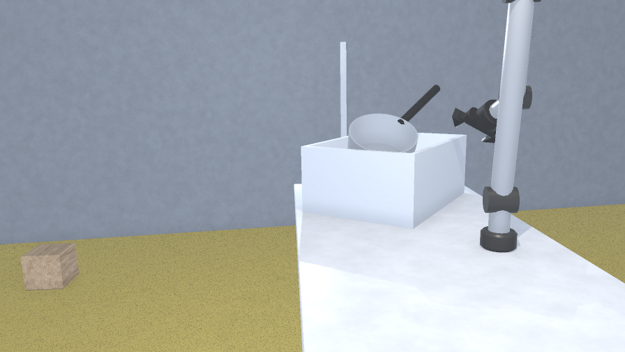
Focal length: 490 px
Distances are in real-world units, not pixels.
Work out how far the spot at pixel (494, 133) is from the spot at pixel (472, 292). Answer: ~21.3 in
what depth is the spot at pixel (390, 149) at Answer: It's roughly 51.4 in from the lens.
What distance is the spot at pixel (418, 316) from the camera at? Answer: Estimated at 27.9 in.
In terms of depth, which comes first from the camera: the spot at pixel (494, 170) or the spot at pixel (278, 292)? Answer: The spot at pixel (494, 170) is nearer.
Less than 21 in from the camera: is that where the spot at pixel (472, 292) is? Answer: no
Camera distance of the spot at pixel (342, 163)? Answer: Looks like 46.4 in.
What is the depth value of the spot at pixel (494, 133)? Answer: Somewhere near 47.1 in.
